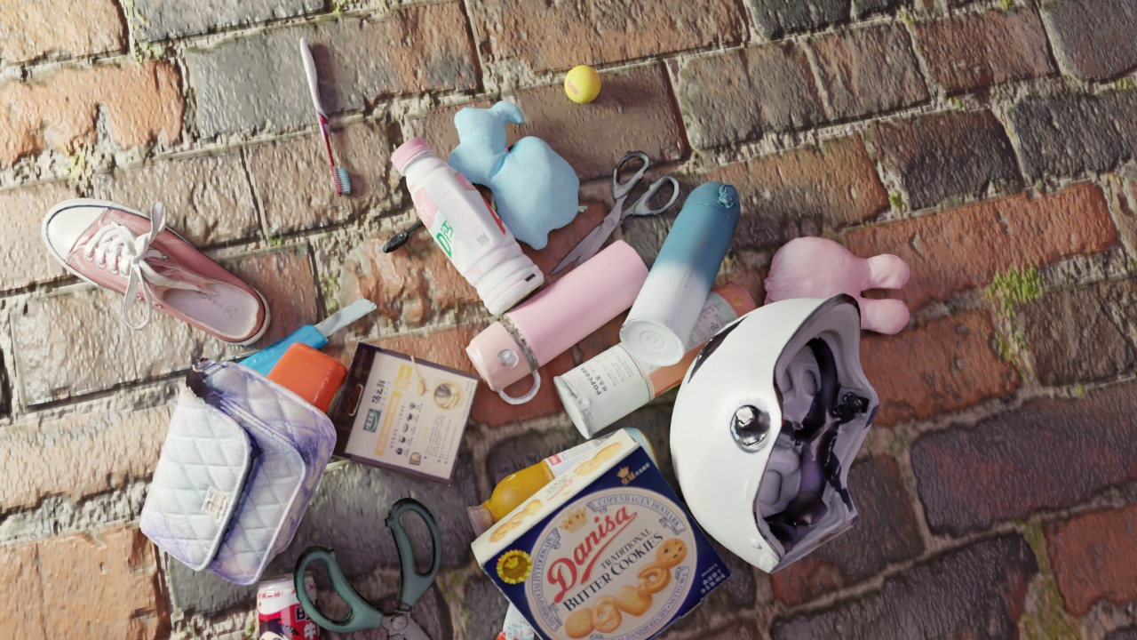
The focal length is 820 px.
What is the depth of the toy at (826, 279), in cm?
87.5
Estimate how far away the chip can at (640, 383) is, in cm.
83.5
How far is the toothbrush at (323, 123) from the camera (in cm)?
87.9
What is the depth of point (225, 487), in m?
0.688
